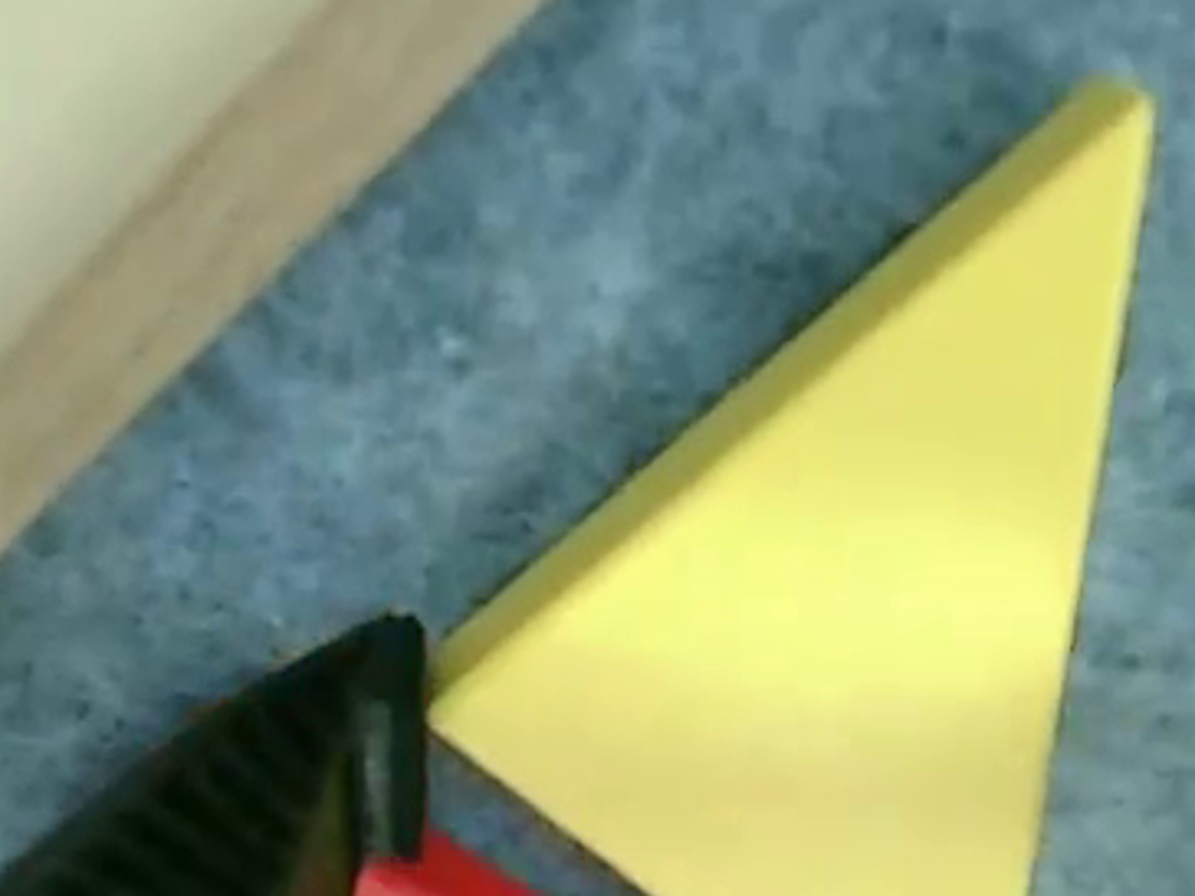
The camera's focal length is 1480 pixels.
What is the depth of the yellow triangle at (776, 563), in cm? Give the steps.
Physical size ≈ 3.7 cm
Edges: (576, 531), (1075, 613)
Apparent size = √((1075 − 576)² + (613 − 531)²) = 506 px
Depth = focal length × physical size ÷ apparent size = 1480 × 3.7 ÷ 506 = 10.8 cm
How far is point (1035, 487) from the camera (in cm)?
10.4
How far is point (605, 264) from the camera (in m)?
0.108
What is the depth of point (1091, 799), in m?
0.127
